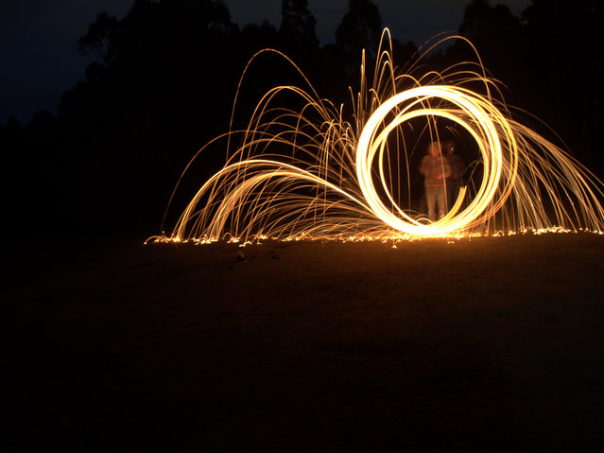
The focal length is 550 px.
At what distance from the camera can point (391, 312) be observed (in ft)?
15.2

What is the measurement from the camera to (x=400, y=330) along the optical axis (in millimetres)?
4175

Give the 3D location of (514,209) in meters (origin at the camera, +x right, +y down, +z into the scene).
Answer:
(5.18, -0.41, 13.36)

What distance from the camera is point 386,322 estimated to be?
4.40 m

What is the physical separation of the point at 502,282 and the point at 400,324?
160 centimetres

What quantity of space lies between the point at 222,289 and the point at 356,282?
4.68ft

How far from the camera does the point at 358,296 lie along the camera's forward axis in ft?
17.0

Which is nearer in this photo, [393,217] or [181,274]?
[181,274]

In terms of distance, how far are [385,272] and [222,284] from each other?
1.82 metres

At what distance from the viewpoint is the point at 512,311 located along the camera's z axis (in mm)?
4467

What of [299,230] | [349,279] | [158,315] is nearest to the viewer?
[158,315]

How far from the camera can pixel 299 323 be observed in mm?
4500

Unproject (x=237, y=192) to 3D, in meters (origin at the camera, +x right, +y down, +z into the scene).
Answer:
(-1.19, -0.63, 10.11)

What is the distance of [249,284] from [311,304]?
119 cm

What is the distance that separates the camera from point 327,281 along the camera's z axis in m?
5.88

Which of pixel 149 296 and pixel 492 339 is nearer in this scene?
pixel 492 339

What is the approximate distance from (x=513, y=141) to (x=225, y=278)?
4.46 meters

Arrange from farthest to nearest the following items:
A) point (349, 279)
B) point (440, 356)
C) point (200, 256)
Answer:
point (200, 256) > point (349, 279) > point (440, 356)

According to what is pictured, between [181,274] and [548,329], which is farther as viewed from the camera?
[181,274]

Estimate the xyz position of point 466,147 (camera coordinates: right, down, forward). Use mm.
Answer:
(5849, -2823, 19495)

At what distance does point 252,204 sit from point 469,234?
7748 millimetres

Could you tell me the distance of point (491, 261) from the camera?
631 cm

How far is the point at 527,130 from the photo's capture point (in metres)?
8.58
